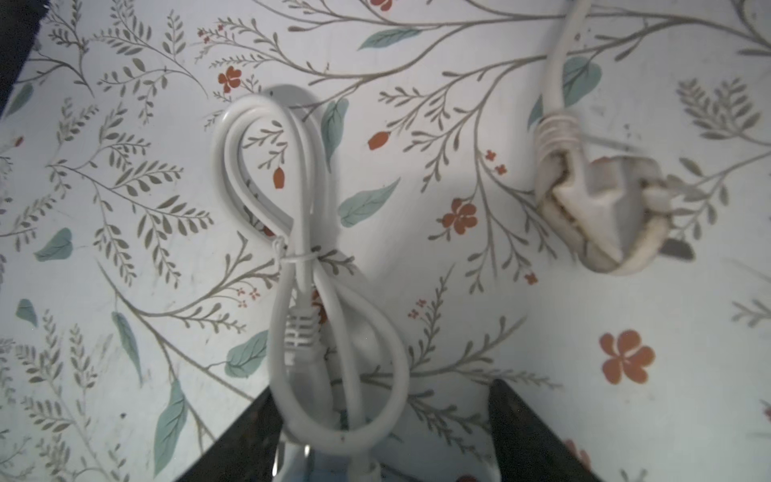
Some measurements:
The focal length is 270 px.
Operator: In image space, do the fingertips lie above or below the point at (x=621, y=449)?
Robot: The fingertips appear above the point at (x=621, y=449) in the 2D image.
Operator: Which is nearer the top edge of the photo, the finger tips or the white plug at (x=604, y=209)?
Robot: The white plug at (x=604, y=209) is closer to the top edge than the finger tips.
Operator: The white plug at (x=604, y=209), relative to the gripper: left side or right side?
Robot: From what I can see, right.
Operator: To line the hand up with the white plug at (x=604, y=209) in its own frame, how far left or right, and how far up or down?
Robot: Move the gripper 6.1 centimeters right and 6.1 centimeters up.
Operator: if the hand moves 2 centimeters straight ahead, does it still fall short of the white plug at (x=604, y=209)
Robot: Nope
